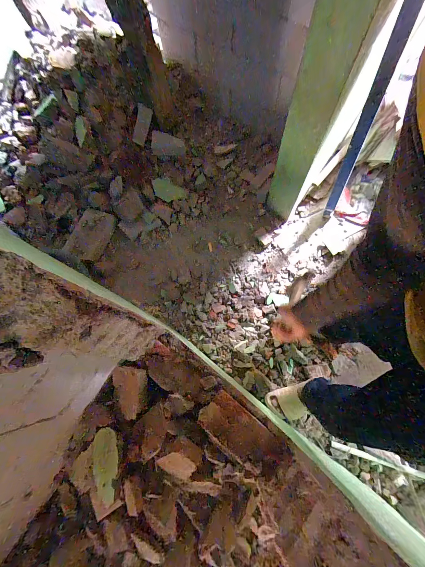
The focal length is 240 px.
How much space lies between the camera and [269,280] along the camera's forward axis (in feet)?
4.472

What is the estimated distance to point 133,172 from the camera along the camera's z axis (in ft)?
4.692

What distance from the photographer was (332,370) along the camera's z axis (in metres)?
1.175

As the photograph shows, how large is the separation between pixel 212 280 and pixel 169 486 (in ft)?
2.988

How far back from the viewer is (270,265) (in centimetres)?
140.0

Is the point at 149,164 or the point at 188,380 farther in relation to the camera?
the point at 149,164

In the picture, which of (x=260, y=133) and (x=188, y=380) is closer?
(x=188, y=380)

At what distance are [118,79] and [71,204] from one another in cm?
74.0

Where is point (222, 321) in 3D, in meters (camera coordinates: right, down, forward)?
(0.051, 0.199, 1.264)

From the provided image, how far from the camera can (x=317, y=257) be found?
4.595 feet

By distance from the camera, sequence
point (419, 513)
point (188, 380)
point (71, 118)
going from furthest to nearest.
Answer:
point (71, 118)
point (419, 513)
point (188, 380)

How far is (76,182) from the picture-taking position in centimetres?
145.3

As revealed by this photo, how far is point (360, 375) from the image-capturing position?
46.24 inches

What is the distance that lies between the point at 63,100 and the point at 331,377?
6.803 feet

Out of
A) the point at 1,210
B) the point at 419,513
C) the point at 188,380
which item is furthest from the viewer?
the point at 1,210

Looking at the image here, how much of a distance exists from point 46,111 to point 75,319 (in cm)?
167.8

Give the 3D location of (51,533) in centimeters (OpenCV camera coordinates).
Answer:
(-54.8, 84.9, 81.6)

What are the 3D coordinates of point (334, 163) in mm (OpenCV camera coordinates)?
(754, -739, 1481)

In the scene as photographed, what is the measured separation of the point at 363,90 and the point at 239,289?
3.869 feet

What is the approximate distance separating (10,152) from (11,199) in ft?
0.922

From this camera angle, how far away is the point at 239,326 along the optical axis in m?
1.234

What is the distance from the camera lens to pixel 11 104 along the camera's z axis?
152.9 cm

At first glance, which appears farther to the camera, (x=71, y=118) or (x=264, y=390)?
(x=71, y=118)
